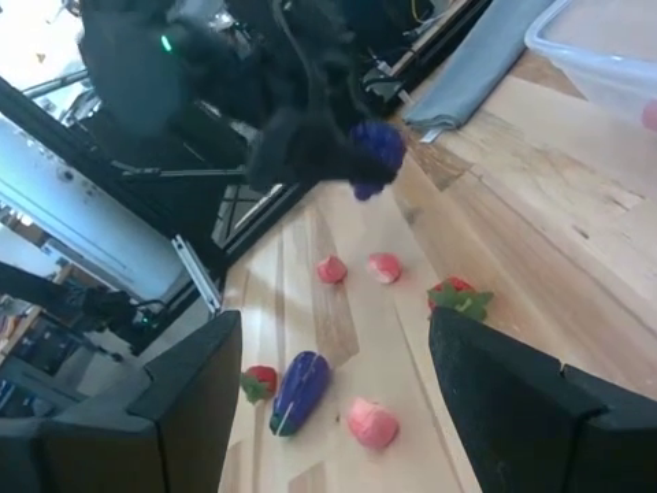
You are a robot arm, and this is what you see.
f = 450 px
Query: How far forward until the jaws are level with the purple eggplant at [307, 375] in millimeters? Number only.
Result: 214
Query: How far left or right, up or down, and forward or back must the fingertips move to reach the strawberry at [260, 375] in millimeters? Number only. Count right and up and forward as positive.
Result: -45, -213, +267
Query: Looking through the gripper camera, what's the vertical distance between the gripper's aim line and the purple eggplant at [307, 375] in millimeters? Number only. Count up as positive.
Result: -173
Query: how far left-right is the purple eggplant at [307, 375] relative to the hand
(in millimeters) Number only. Count right as positive.
Result: -1
